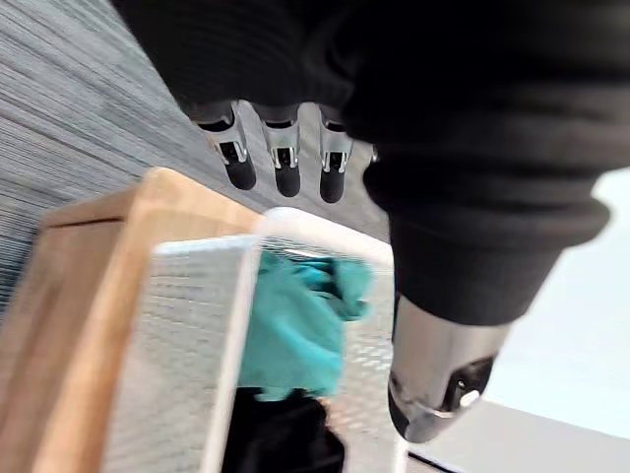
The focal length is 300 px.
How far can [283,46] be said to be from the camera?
53 mm

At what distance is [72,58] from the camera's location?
51.2 centimetres

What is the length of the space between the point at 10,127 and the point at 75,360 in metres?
0.49

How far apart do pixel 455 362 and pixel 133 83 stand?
2.425ft

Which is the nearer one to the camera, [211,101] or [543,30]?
[543,30]

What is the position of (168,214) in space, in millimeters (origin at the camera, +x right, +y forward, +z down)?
(-114, 223, -24)

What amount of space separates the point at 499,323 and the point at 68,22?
76.0 cm

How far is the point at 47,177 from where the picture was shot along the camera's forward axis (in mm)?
495

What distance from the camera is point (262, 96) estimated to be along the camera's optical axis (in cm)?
6.8

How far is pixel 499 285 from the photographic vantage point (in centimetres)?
6.0

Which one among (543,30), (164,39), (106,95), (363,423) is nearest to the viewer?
(543,30)

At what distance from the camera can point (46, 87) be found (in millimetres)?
487

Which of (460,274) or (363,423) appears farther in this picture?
(363,423)

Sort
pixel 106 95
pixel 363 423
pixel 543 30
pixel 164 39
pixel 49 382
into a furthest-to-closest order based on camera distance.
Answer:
pixel 106 95
pixel 363 423
pixel 49 382
pixel 164 39
pixel 543 30

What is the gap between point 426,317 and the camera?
0.07 metres

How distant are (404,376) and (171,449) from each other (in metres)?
0.12

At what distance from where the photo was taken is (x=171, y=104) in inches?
25.45

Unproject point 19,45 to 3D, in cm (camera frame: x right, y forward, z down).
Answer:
(-47.8, 45.8, -31.6)

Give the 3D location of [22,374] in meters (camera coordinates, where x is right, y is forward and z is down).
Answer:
(-0.290, 0.285, 0.125)

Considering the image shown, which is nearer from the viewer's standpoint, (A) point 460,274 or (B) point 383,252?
(A) point 460,274

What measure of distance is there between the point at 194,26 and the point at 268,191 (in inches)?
32.93

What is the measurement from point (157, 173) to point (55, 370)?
0.16m

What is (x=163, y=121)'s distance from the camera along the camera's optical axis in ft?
2.08
